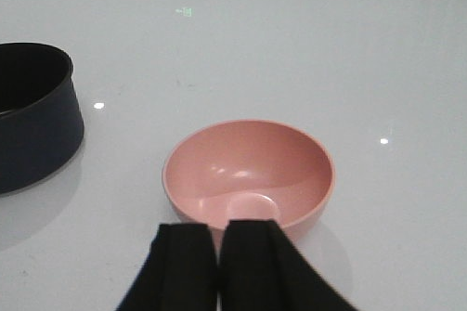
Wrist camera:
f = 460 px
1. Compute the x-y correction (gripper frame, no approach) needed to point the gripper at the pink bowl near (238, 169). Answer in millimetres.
right by 23, then down by 107
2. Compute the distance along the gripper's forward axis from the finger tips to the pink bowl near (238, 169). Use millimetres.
278
